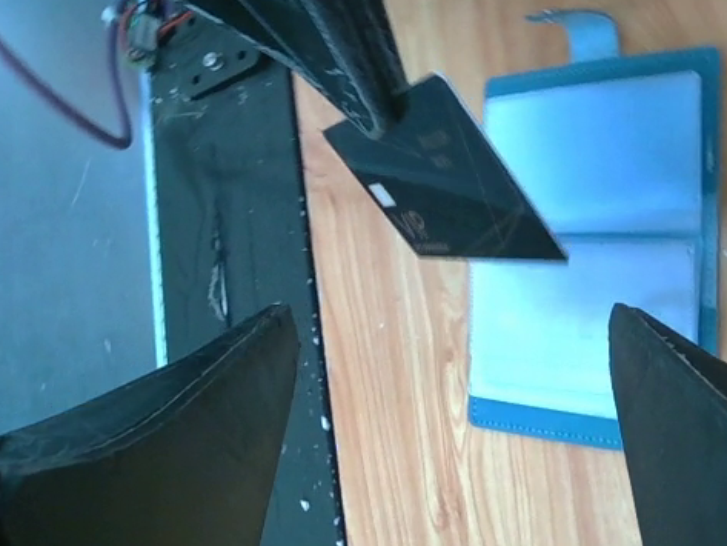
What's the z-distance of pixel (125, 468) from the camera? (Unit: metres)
0.079
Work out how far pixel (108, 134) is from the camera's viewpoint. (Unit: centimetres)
47.3
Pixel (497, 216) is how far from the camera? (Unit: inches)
6.3
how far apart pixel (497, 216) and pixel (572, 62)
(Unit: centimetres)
15.2
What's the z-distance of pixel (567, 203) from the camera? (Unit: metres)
0.265
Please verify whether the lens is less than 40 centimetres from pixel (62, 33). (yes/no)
no
